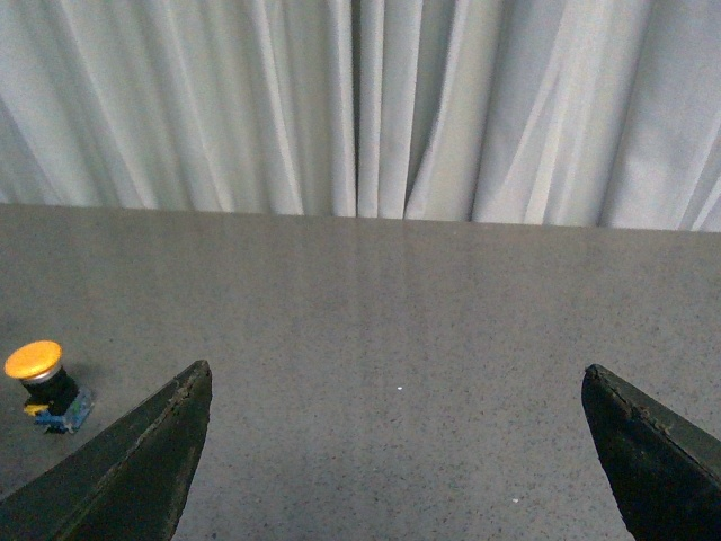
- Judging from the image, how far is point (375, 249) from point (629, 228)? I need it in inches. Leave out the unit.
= 14.3
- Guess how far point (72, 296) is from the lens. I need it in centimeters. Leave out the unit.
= 53.5
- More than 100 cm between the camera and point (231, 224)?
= nope
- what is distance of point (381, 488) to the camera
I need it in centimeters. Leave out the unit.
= 31.3
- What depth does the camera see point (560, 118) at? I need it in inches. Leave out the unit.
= 21.5
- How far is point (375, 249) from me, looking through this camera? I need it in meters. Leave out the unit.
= 0.613
